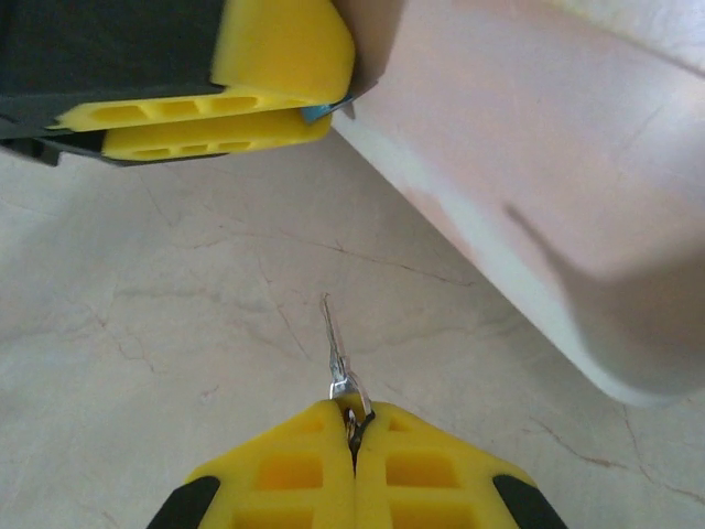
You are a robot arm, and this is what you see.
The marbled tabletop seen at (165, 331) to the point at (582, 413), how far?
Roughly 191 mm
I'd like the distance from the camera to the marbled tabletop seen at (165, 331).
Roughly 224 mm
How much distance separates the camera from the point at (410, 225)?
Roughly 192 mm
